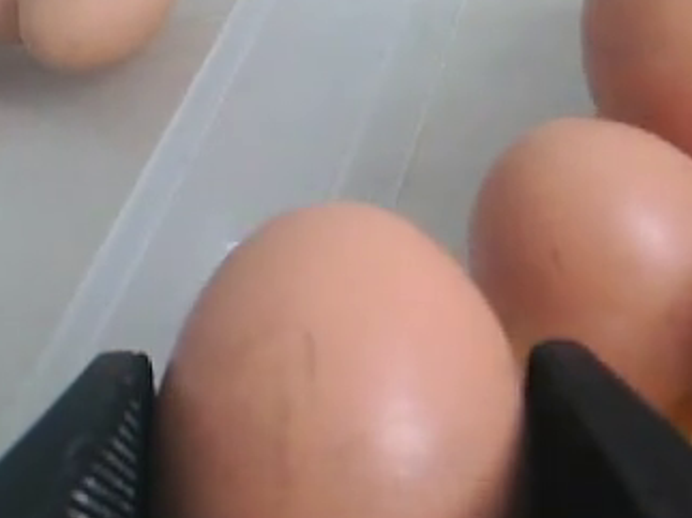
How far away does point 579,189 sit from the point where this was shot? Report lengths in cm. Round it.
15

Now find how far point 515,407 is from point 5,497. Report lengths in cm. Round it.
5

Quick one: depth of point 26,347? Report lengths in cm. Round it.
28

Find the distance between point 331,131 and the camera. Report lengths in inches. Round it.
10

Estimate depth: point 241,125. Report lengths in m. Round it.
0.22

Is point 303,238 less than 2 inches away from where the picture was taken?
Nope.

